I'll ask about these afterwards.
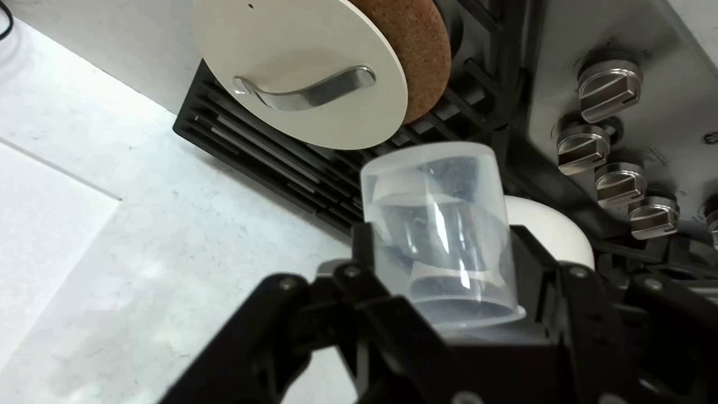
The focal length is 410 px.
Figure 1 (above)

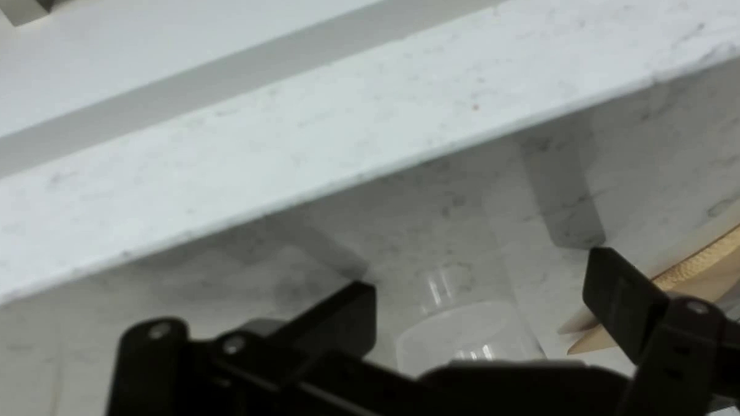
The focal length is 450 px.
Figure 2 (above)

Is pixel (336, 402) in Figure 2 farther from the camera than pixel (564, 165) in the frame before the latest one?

no

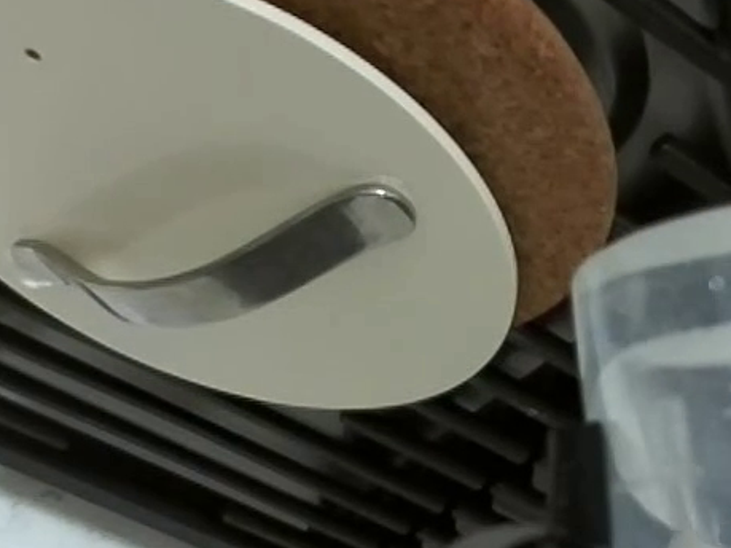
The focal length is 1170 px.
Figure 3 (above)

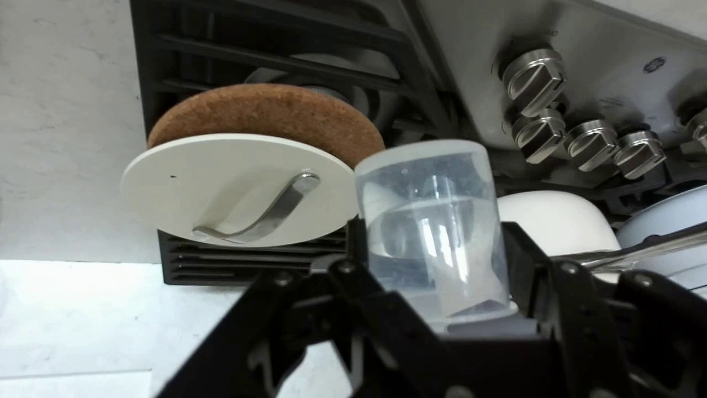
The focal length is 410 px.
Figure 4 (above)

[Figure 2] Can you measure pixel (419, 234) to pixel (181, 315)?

7 cm

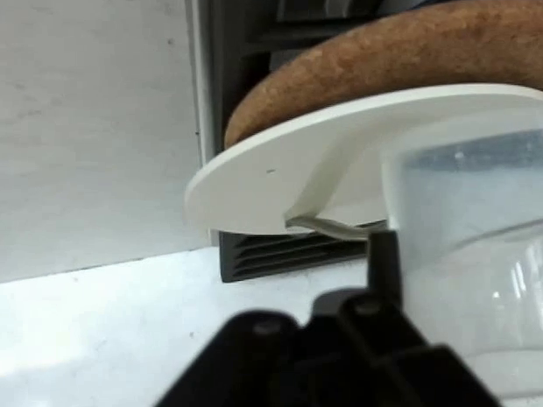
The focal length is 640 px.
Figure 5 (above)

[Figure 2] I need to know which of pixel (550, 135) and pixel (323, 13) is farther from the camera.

pixel (323, 13)

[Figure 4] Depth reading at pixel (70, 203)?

46 cm

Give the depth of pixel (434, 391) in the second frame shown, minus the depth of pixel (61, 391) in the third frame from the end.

-47 cm

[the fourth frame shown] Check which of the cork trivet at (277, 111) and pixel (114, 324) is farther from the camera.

pixel (114, 324)

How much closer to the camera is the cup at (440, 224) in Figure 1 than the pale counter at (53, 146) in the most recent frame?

25 cm

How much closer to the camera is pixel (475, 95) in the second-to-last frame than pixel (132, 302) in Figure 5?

31 cm

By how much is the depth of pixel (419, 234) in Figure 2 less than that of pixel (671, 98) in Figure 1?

21 cm

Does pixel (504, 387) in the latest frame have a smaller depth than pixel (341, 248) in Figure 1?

yes

